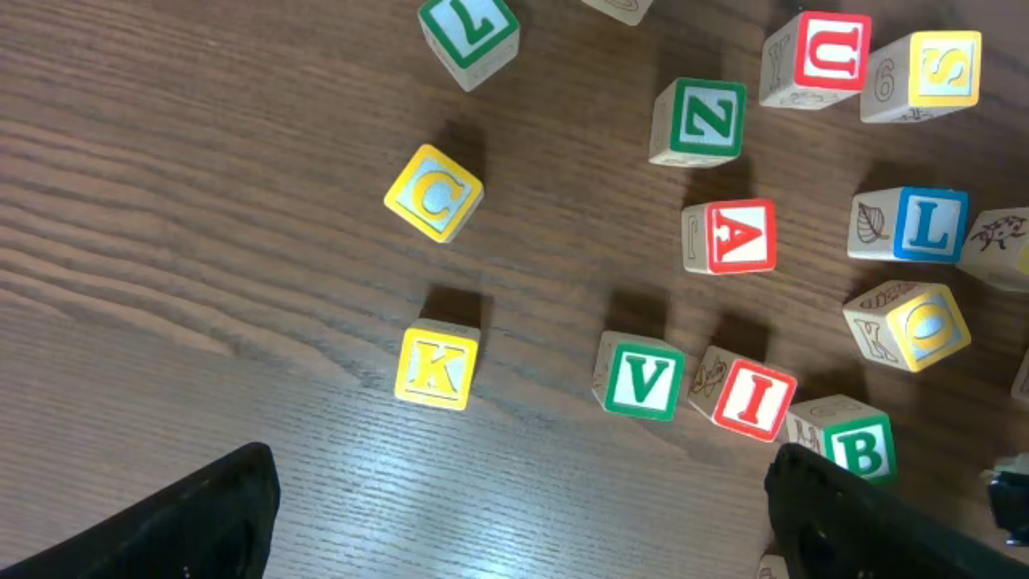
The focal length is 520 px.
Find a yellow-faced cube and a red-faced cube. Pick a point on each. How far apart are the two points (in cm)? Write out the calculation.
Yellow-faced cube: pixel (434, 195), depth: about 20.8 cm
Red-faced cube: pixel (815, 50), depth: about 20.9 cm
Gap in the image plane: about 16.5 cm
Depth gap = 20.9 - 20.8 = 0.1 cm
Straight-line distance = sqrt(gap in the image plane^2 + depth gap^2) = sqrt(16.5^2 + 0.1^2) = 16.5 cm
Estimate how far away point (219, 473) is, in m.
0.079
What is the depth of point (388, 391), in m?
0.244
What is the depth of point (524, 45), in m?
0.234
